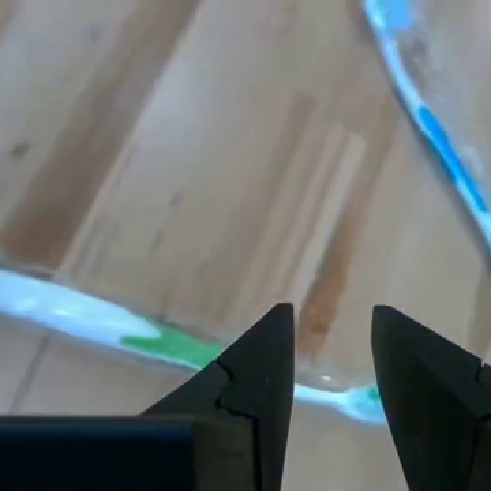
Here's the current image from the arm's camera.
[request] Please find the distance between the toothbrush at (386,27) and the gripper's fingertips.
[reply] 155 mm
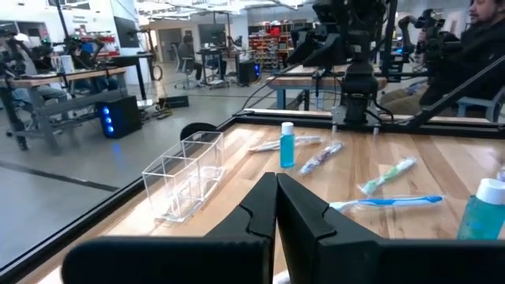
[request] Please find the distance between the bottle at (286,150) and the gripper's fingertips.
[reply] 417 mm
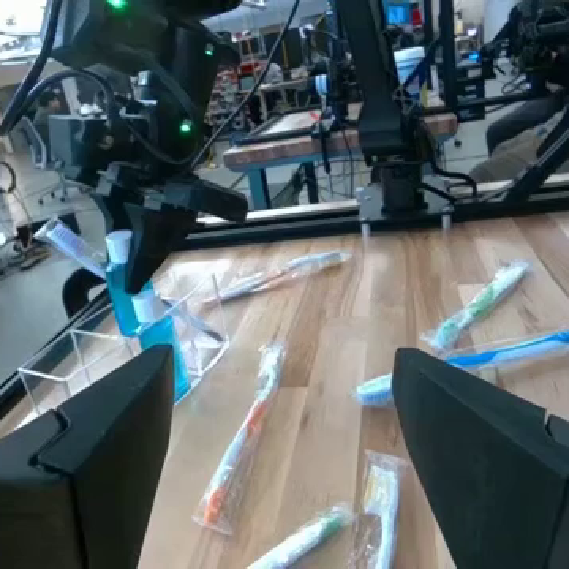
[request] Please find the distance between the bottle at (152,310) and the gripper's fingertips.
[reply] 318 mm
